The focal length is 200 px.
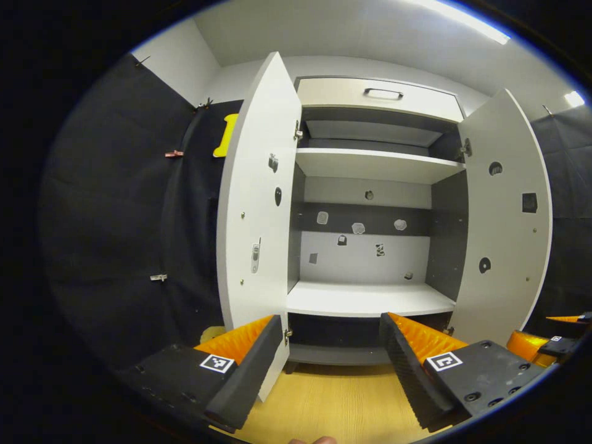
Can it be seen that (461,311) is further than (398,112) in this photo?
No

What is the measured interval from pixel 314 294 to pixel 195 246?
0.645 meters

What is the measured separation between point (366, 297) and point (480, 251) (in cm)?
36.7

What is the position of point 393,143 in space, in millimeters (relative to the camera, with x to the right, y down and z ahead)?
(376, -361, 663)

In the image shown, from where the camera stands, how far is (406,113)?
411 mm

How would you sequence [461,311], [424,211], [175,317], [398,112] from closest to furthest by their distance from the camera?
[461,311], [398,112], [424,211], [175,317]

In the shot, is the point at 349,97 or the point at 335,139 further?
the point at 335,139

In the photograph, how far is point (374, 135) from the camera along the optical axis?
0.624 meters

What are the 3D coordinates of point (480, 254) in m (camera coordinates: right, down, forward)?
(0.423, 0.089, 0.304)

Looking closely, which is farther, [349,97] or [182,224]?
[182,224]

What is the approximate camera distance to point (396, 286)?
0.629 m

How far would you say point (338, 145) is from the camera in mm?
712

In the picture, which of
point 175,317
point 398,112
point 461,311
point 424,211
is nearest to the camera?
point 461,311

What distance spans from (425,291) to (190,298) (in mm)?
1088

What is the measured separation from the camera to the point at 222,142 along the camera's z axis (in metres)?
0.888

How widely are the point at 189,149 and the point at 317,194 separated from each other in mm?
765

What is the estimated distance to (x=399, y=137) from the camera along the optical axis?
591mm

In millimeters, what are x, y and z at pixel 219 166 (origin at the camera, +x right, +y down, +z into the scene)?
(-385, -302, 885)

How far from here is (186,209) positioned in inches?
34.83

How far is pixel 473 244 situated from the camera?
33.7cm

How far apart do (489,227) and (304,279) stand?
0.644 m

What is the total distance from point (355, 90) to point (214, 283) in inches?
41.49

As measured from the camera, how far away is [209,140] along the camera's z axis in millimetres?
900
